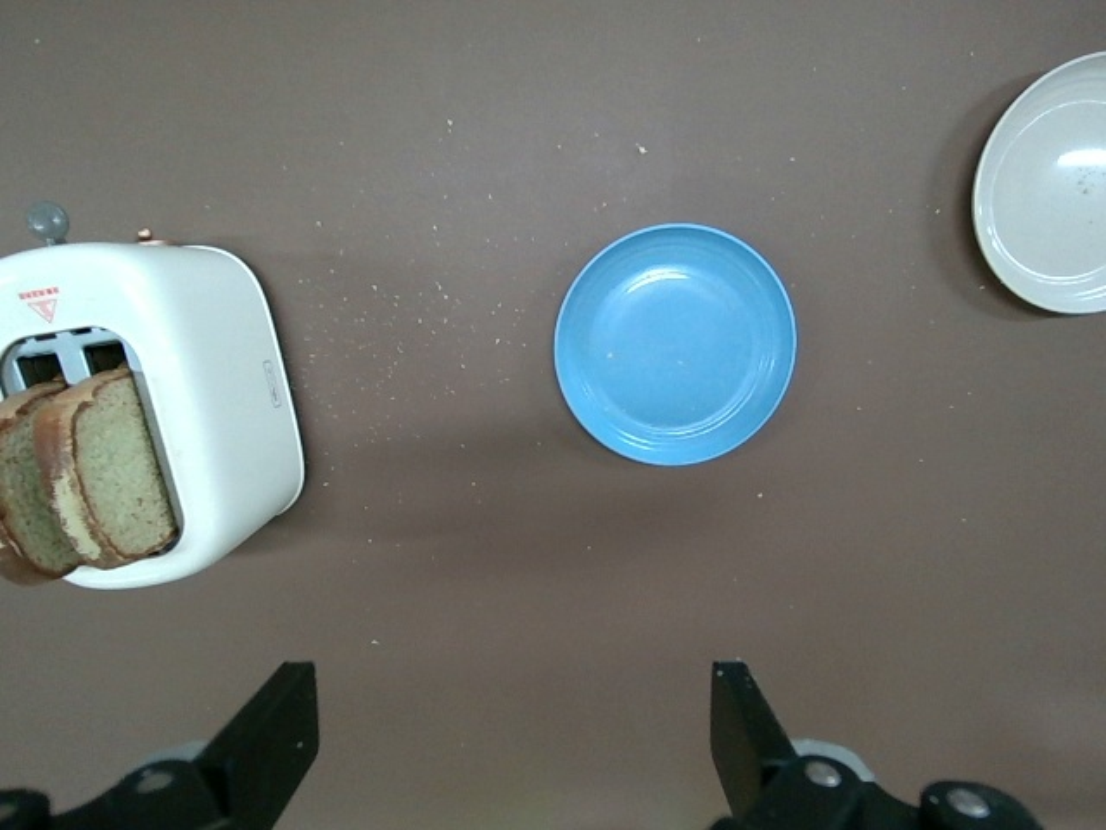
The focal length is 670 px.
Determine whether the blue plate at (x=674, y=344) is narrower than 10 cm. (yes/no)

No.

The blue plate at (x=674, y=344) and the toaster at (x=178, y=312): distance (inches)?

It comes to 14.5 in.

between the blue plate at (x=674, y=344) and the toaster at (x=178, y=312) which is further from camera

The blue plate.

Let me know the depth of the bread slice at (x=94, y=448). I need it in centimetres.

It's roughly 36.6 cm from the lens.

